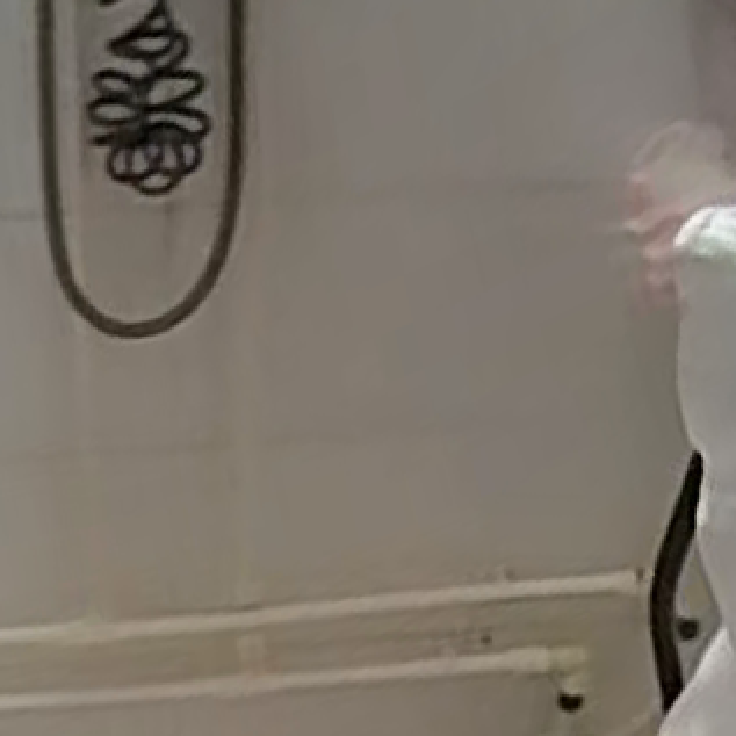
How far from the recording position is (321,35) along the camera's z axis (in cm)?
119.7

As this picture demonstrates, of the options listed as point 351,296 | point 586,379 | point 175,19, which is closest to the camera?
point 175,19

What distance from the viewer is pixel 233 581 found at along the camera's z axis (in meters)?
1.614

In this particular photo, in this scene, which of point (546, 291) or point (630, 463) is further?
point (630, 463)

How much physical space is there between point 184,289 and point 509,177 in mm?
283

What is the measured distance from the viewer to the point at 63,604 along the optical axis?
5.237 ft

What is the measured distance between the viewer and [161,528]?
155.2 cm

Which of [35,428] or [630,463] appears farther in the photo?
[630,463]

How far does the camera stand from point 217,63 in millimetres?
1247

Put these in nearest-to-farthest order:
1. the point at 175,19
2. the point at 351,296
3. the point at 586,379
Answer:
1. the point at 175,19
2. the point at 351,296
3. the point at 586,379

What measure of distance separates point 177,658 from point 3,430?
0.319 meters

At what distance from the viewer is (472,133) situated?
1.335 m

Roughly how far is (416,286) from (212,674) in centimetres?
47.5

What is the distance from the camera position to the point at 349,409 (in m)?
1.519

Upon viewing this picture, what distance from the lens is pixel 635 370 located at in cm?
159.4

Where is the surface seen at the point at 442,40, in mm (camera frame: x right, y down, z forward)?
(52, -234, 1250)

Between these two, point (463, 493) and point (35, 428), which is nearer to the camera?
point (35, 428)

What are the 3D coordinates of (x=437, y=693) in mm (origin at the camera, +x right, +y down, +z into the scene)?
(68, 323, 1737)

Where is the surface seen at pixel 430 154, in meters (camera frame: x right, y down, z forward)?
(0.047, -0.162, 1.327)

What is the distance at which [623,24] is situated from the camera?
4.423 feet

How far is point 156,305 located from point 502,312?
11.59 inches

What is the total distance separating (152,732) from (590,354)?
571mm

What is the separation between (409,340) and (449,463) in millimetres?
163
